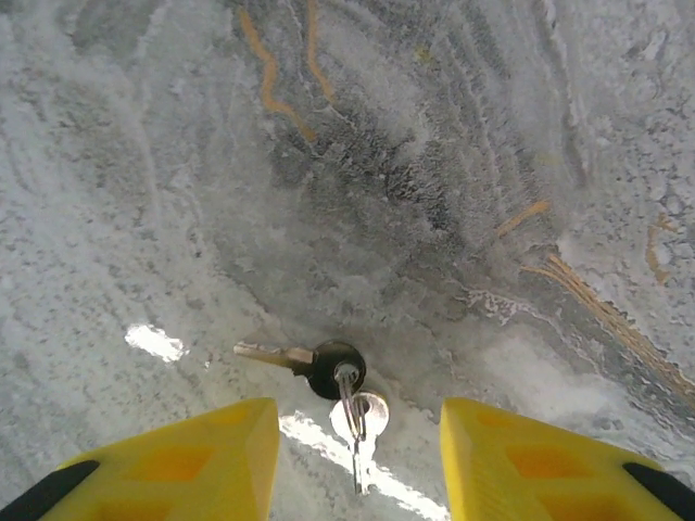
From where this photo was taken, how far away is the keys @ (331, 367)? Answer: Somewhere near 9.8 centimeters.
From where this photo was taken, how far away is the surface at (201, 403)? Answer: Somewhere near 10.1 centimeters.
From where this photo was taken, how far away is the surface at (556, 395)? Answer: Somewhere near 10.4 centimeters.
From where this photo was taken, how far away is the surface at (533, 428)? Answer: Somewhere near 7.4 centimeters.
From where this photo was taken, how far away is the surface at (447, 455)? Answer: Somewhere near 8.6 centimeters.
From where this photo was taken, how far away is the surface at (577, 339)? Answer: Somewhere near 10.1 centimeters.
